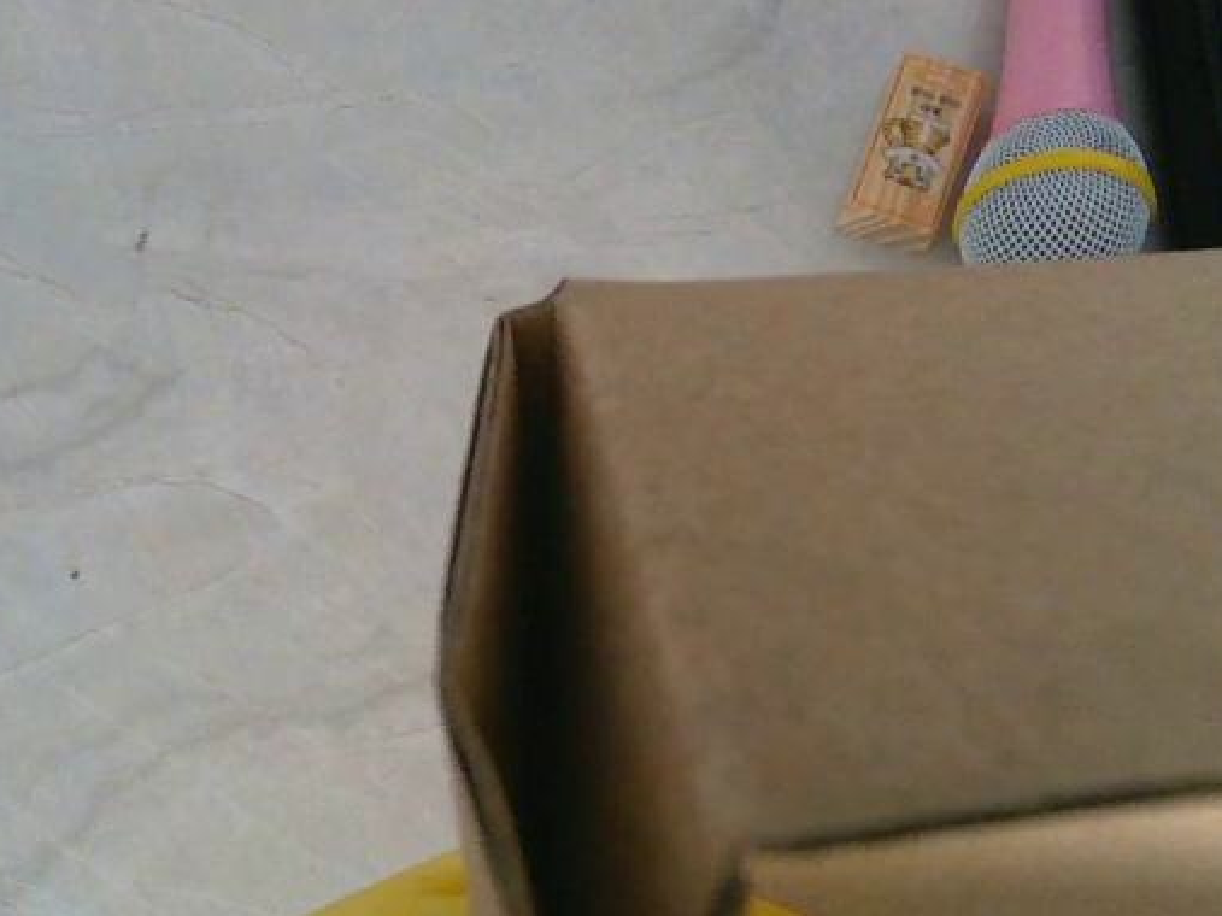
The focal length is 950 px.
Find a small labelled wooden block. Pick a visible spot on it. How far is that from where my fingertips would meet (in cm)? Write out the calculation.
Where the fingertips would meet: pixel (551, 894), depth ≈ 9.3 cm
Small labelled wooden block: pixel (912, 119), depth ≈ 29.8 cm
Forward = object depth − fingertip depth = 29.8 − 9.3 = 20.5 cm
Right of the fingertips ≈ 11.6 cm
Down from the fingertips ≈ -16.8 cm
Total distance = √(forward² + right² + down²) = √(20.5² + 11.6² + (-16.8)²) = 28.9 cm
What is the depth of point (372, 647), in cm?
28.8
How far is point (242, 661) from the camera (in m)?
0.289
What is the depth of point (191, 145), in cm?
32.3
